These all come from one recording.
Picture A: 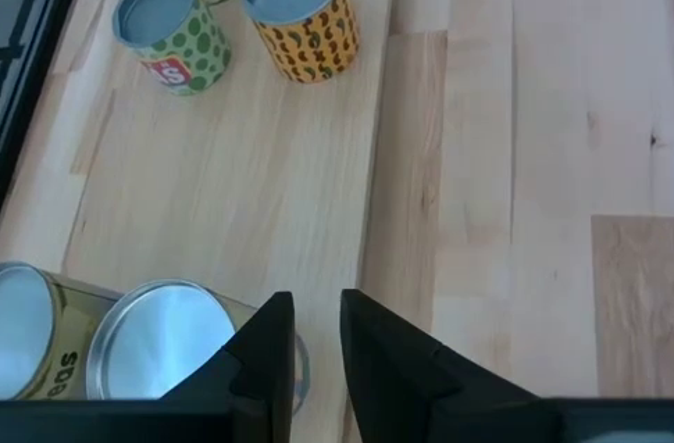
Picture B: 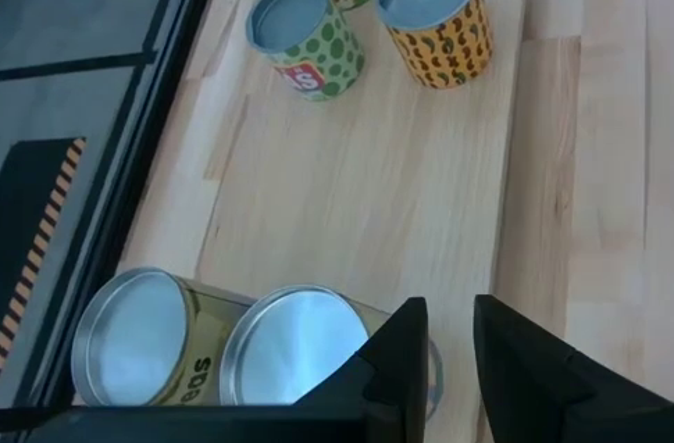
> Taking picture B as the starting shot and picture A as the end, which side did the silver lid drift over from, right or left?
right
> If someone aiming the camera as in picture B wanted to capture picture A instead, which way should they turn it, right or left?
right
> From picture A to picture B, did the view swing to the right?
no
